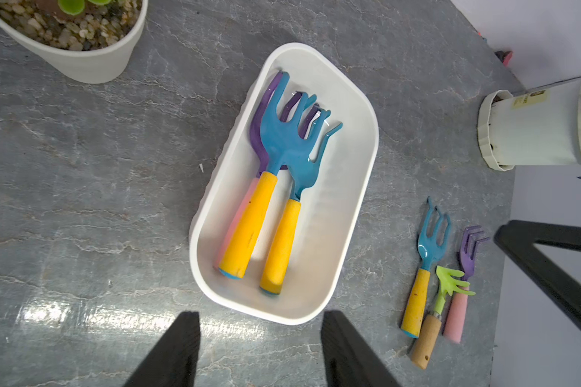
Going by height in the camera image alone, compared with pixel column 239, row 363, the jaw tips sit higher.
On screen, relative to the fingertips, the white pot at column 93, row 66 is higher.
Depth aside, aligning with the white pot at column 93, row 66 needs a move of 11 centimetres to the left and 8 centimetres up.
